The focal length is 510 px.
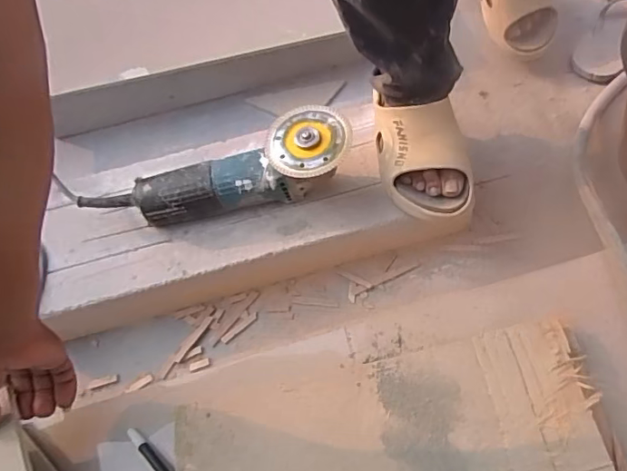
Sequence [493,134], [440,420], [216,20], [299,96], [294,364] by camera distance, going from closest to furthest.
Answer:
[440,420] < [294,364] < [493,134] < [299,96] < [216,20]

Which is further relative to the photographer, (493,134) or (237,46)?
(237,46)

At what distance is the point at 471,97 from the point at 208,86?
0.403 metres

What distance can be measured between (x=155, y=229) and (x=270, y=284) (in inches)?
6.09

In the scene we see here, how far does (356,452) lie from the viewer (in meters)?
0.463

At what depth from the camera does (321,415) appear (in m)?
0.484

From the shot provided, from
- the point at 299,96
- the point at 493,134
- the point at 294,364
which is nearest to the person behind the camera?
the point at 294,364

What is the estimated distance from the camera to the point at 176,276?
0.640 metres

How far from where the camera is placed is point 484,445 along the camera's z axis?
0.435 metres

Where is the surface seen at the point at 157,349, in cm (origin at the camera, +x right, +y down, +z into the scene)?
(-18.4, 14.1, 65.0)

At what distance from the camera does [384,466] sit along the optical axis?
1.483ft

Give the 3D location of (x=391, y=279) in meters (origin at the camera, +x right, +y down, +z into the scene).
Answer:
(0.105, 0.059, 0.659)

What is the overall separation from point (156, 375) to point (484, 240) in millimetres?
445

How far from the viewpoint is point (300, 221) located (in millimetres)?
644

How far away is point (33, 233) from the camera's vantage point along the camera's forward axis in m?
0.373

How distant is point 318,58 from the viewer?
2.813 ft

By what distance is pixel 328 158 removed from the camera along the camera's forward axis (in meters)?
0.592

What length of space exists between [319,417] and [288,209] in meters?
0.269

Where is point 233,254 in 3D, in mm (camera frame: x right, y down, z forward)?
(-91, 25, 635)

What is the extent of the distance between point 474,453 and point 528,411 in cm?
6.4

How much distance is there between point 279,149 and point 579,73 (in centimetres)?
50.3

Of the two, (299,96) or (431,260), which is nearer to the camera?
(431,260)

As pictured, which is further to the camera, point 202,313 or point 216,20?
point 216,20
